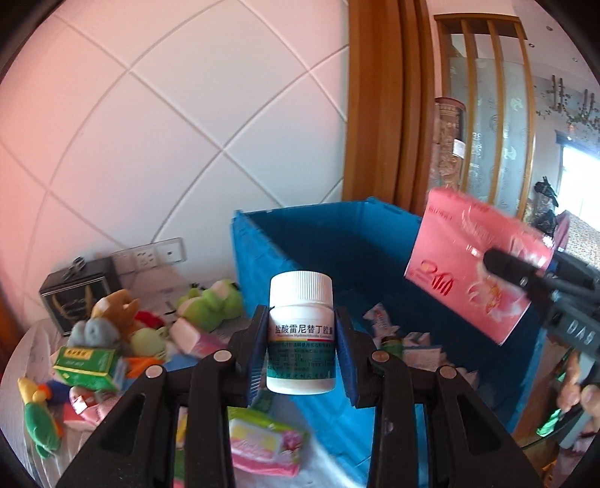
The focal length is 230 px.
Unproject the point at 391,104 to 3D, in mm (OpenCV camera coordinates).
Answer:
(343, -552, 672)

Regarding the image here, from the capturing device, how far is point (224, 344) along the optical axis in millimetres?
474

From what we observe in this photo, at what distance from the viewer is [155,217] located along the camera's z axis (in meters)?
0.593

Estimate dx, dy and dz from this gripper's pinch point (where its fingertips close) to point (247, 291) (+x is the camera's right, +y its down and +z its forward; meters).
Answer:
(-0.106, 0.044, 0.338)

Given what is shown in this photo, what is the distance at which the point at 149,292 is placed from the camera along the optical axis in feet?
2.164

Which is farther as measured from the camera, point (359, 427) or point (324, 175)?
point (324, 175)

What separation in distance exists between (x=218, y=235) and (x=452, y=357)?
0.770 metres

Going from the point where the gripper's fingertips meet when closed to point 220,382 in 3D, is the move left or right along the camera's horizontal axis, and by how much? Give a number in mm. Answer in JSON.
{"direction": "left", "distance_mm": 25}

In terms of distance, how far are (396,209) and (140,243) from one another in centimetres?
75.2

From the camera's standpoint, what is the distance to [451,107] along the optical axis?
2.746ft

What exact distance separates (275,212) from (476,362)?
0.593 metres

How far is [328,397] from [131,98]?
791mm

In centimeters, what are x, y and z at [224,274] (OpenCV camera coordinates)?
(-26.6, 7.5, 79.7)

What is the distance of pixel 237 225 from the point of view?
45.0cm

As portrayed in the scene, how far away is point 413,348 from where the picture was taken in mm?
446

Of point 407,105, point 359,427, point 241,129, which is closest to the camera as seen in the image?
point 359,427

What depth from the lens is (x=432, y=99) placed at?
754 millimetres

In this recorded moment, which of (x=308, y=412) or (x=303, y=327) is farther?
(x=308, y=412)

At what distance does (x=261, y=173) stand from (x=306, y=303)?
0.685 metres

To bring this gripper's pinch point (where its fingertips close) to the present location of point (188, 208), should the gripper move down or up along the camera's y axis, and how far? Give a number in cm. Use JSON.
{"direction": "up", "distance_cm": 17.5}

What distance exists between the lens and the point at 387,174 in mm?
802

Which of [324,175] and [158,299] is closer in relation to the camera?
[158,299]

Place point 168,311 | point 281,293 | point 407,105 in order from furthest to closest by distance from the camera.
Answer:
point 407,105 → point 168,311 → point 281,293

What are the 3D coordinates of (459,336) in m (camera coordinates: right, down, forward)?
(0.369, 0.190, 0.408)

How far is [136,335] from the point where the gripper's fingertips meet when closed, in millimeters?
393

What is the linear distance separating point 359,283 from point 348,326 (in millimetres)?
641

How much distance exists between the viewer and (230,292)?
0.561 metres
